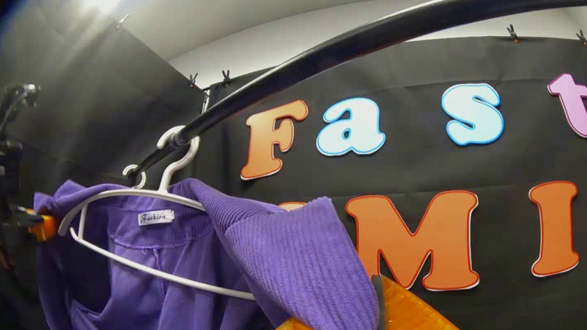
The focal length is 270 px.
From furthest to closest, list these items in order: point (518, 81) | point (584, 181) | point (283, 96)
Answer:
1. point (283, 96)
2. point (518, 81)
3. point (584, 181)

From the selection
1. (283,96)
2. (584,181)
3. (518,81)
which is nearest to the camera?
(584,181)

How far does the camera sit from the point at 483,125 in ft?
2.090

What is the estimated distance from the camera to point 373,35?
11.9 centimetres

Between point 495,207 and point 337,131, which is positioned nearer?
point 495,207

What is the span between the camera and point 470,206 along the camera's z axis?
1.916 feet

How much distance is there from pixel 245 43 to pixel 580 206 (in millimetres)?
2691

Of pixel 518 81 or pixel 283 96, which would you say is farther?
pixel 283 96

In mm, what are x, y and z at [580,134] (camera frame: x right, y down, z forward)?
(869, -116, 441)

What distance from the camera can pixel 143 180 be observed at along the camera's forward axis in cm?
58.4

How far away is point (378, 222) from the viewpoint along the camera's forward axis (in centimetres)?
70.6

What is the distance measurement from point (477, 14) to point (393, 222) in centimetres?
68.5

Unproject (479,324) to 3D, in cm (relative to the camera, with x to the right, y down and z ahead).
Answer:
(46.1, 50.7, 45.3)

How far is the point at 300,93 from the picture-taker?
1.046m

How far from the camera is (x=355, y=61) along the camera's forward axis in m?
0.982

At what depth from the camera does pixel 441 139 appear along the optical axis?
2.280 ft

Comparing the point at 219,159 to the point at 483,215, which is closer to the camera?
the point at 483,215

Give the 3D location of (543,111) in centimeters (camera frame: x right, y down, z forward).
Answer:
(77.7, -20.5, 53.5)

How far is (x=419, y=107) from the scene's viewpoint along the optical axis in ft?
2.524

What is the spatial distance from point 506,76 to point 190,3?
2.601 metres

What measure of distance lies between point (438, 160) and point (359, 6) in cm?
190.3

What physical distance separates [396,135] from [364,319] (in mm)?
769

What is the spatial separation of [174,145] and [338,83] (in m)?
0.794
